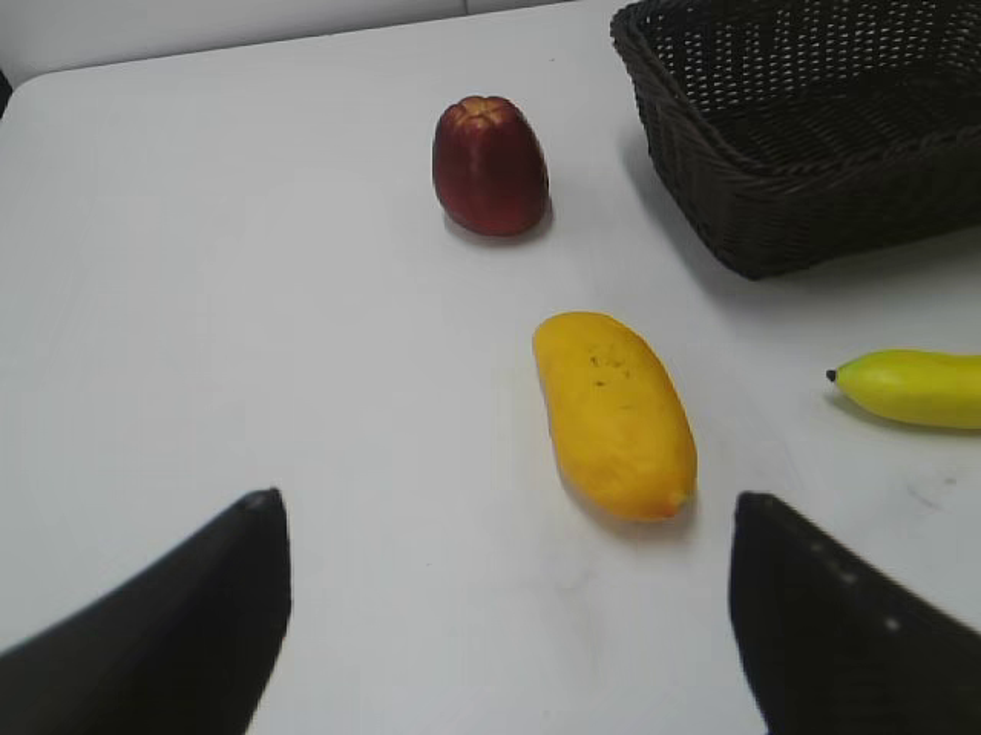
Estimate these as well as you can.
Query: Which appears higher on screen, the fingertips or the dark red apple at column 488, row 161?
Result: the dark red apple at column 488, row 161
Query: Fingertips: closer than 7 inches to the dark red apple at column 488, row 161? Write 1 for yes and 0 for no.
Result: 0
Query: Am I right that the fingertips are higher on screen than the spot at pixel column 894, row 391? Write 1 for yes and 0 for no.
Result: 0
